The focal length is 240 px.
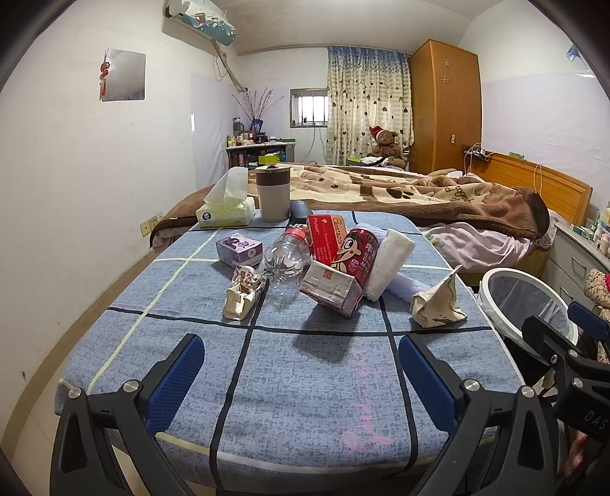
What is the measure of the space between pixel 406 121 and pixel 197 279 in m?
2.910

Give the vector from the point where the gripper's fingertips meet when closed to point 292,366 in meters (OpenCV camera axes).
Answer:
(-0.010, 0.064, 0.088)

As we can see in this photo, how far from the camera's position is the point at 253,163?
246.0cm

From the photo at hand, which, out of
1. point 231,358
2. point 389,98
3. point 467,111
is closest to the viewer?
point 231,358

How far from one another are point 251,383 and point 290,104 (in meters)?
3.053

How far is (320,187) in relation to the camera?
3.693 ft

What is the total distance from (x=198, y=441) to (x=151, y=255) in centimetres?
160.5

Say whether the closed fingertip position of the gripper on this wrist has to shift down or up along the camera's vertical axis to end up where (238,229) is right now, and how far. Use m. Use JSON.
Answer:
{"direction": "up", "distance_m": 0.122}

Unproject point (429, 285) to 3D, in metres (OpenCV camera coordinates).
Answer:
(0.200, 0.028, 0.330)

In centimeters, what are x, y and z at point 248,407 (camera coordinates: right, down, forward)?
(-4.8, 12.3, 17.6)

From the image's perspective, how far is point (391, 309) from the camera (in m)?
0.290

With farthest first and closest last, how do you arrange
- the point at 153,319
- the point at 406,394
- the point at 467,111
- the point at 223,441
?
the point at 467,111, the point at 153,319, the point at 406,394, the point at 223,441

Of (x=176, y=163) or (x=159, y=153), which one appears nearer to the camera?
(x=159, y=153)

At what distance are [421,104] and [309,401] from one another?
9.123ft

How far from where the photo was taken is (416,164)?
2.250 meters

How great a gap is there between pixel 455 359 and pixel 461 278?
0.637 meters

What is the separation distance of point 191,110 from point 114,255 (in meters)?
1.409

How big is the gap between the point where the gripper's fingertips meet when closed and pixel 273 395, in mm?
102

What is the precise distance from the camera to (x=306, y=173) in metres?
1.408

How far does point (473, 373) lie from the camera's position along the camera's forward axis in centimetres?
18.5

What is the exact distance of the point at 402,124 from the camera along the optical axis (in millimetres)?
2243

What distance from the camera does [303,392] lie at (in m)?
0.191

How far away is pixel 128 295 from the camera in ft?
1.023

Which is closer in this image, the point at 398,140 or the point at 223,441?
the point at 223,441

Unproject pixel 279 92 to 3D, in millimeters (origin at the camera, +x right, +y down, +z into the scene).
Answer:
(-288, -2175, 2306)

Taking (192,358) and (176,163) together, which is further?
(176,163)

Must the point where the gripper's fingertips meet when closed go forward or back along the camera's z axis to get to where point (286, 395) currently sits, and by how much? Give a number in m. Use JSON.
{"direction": "forward", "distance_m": 0.057}
